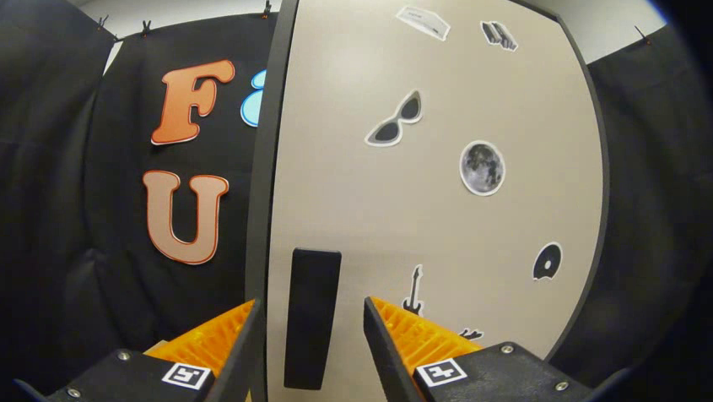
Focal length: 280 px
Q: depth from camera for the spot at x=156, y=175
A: 646mm
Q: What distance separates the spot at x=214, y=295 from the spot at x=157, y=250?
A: 231mm
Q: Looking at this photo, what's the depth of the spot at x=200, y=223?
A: 651mm
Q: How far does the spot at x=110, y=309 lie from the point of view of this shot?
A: 575mm
